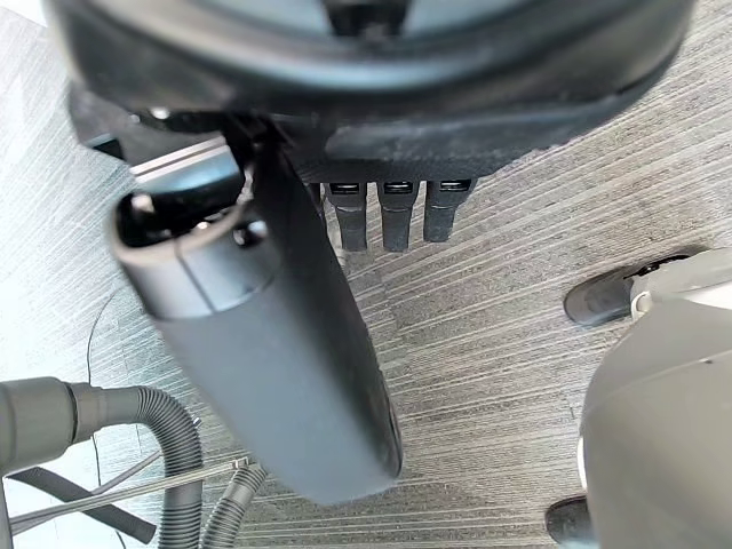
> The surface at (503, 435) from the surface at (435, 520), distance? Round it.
9 inches
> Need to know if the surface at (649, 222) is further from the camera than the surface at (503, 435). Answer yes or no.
no
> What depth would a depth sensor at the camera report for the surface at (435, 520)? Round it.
25 inches
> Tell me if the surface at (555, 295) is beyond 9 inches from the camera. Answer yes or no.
yes
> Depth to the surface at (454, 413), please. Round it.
25 inches
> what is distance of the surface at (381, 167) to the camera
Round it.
4 inches
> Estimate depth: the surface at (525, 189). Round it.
22 inches
